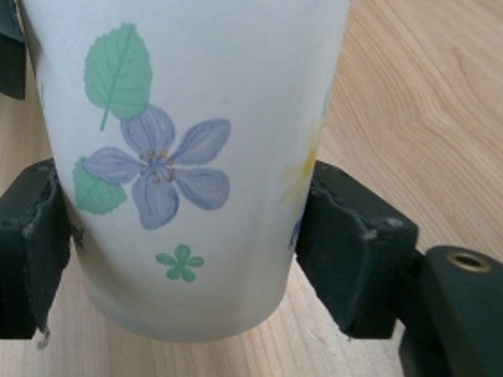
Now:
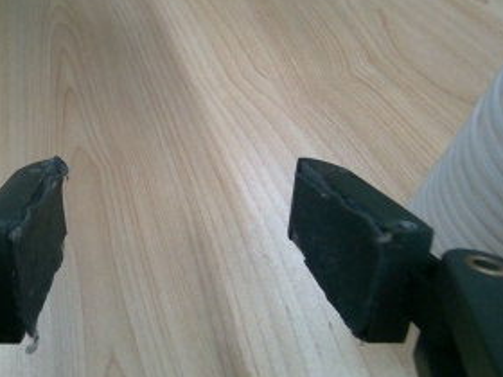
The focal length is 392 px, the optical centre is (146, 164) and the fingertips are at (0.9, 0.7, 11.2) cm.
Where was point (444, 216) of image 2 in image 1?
out of view
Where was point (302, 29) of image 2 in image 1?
[363, 67]
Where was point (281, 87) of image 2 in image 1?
[339, 134]
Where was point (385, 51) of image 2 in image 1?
[462, 97]
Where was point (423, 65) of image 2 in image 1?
out of view
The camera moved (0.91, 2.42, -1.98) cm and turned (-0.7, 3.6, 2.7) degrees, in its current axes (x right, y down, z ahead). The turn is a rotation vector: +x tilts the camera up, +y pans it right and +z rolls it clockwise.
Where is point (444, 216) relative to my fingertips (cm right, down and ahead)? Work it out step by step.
Match in image 1: out of view, so can't triangulate
Depth by eye ≈ 12.5 cm
Right of the camera = (x - centre x) * depth / focal length = (444 - 146) * 12.5 / 392 = 9.5 cm
Down from the camera = (y - centre y) * depth / focal length = (216 - 164) * 12.5 / 392 = 1.7 cm
Offset = (right, down, depth) - fingertips = (9.5, 1.7, 12.5) - (0.9, 0.7, 11.2) = (8.6, 1.0, 1.3) cm
Would the fingertips close on that exact spot? no
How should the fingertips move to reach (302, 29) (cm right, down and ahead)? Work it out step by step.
Match in image 1: (363, 67)
Lens distortion: small
Without the rotation = (363, 67) rotated by (0.7, -3.6, -2.7) degrees = (328, 56)
Shift in y = 56 - 29 = 27 px
Pixels from centre = 56 - 164 = -108 px
Depth = (focal length * move down - pixels from centre * move ahead) / shift = (392 * 2.42 - (-108) * (-1.98)) / 27 = (948.64 - 213.84) / 27 = 734.8 / 27 = 27.2 cm
Right of the camera ≈ 10.9 cm
Down from the camera ≈ -9.5 cm
Offset = (right, down, depth) - fingertips = (10.9, -9.5, 27.2) - (0.9, 0.7, 11.2) = (10.0, -10.2, 16.0) cm
Would the fingertips close on that exact spot? no
